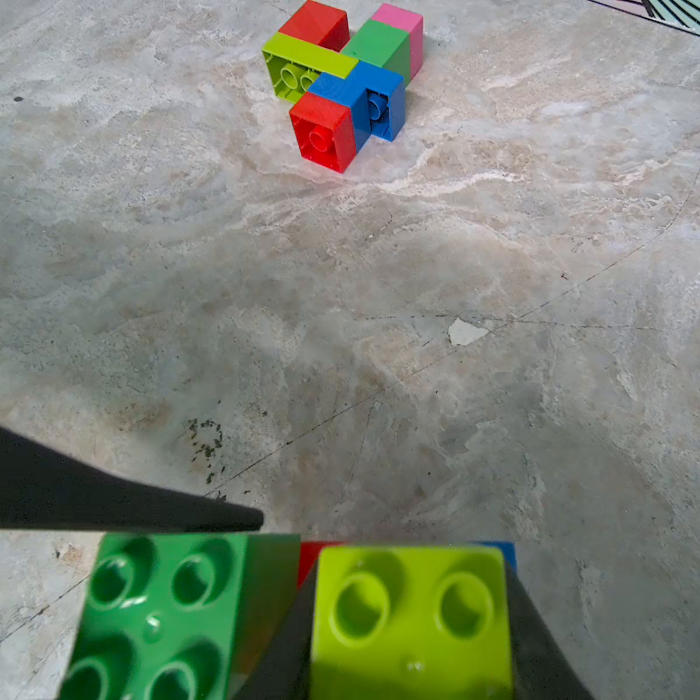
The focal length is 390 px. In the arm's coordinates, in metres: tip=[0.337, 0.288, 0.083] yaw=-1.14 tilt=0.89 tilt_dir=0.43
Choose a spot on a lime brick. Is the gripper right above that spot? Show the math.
Lime brick: at (411, 606)
Spot straight below the gripper: (405, 570)
Error right in the image ≈ 0.000 m
Error up in the image ≈ -0.002 m
Image right, in the arm's axes = (cos(yaw), sin(yaw)) = (cos(-1.14), sin(-1.14)) = (0.418, -0.909)
Image up, in the arm's axes = (-sin(yaw), cos(yaw)) = (0.909, 0.418)
Move = error right × image right + error up × image up = 0.000 × (0.418, -0.909) + (-0.002) × (0.909, 0.418) = (-0.002, -0.001) m
Target = tip + move = (0.337, 0.288) + (-0.002, -0.001) = (0.335, 0.287) m
Distance to move = √((-0.002)² + (-0.001)²) = 0.002 m
Lined up (within 0.02 m)? 0.002 < 0.02, so yes
